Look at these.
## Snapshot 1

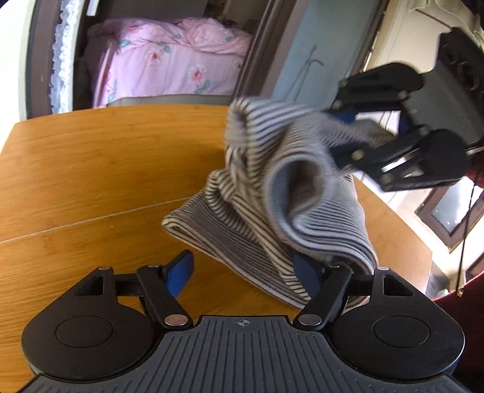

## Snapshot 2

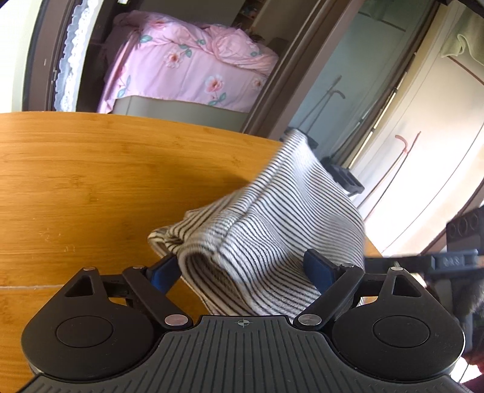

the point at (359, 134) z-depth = 1313 mm
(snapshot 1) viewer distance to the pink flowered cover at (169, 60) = 1015 mm
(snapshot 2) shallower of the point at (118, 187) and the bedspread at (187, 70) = the point at (118, 187)
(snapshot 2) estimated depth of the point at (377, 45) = 1042 mm
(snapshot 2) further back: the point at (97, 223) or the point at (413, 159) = the point at (413, 159)
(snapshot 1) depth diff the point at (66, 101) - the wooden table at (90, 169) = 352 mm
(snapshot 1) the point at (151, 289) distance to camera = 76 mm
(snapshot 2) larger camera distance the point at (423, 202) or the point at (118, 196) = the point at (423, 202)
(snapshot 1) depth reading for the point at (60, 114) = 263 mm
